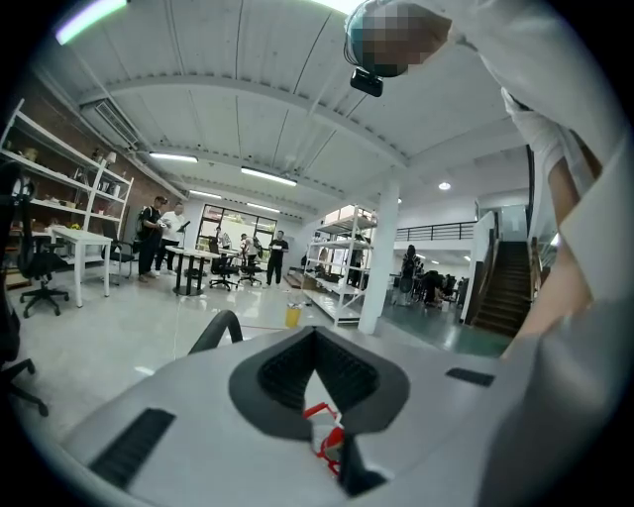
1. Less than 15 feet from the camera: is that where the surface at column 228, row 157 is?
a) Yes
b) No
a) Yes
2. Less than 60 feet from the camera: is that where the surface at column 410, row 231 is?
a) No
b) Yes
b) Yes
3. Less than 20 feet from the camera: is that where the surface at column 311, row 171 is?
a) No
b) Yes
b) Yes
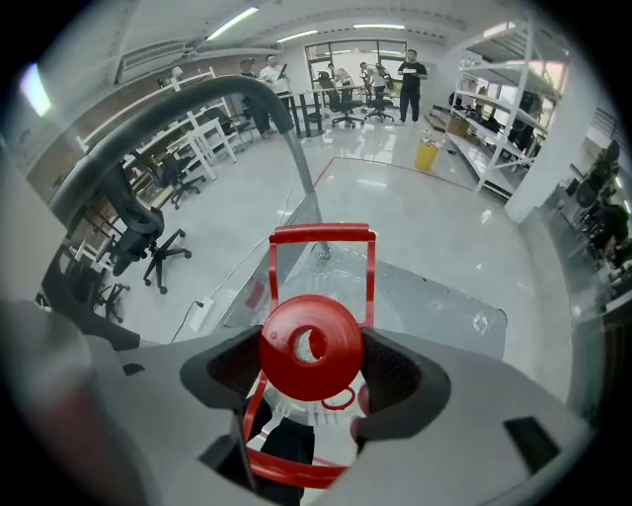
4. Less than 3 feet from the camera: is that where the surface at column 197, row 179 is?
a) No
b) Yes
a) No
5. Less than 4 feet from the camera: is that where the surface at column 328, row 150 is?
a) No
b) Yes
a) No
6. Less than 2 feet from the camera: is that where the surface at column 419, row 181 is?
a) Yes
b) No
b) No
